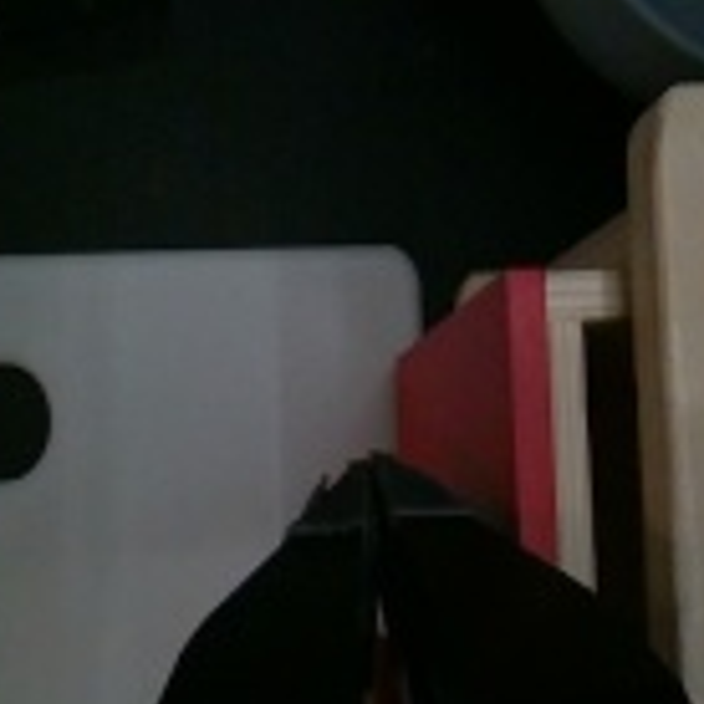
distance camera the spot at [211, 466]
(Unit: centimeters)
21.0 centimeters or so.
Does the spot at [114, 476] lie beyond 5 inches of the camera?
yes
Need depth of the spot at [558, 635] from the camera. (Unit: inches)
Close to 3.3 inches.
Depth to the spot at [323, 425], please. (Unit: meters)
Roughly 0.215 meters.
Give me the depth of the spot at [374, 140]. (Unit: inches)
I'd say 9.0 inches.
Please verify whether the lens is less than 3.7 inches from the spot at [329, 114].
no
